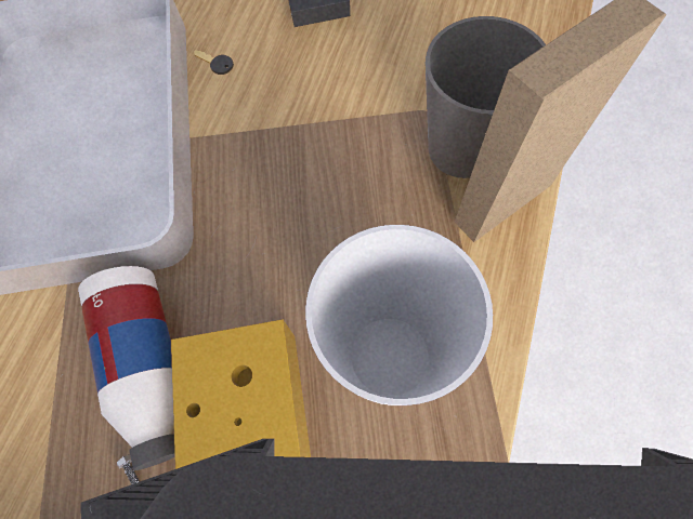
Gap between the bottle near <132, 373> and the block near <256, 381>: 0.4 cm
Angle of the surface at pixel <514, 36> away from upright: 8°
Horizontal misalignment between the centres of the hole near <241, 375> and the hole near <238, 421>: 2.9 cm
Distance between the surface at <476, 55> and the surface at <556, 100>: 15.4 cm
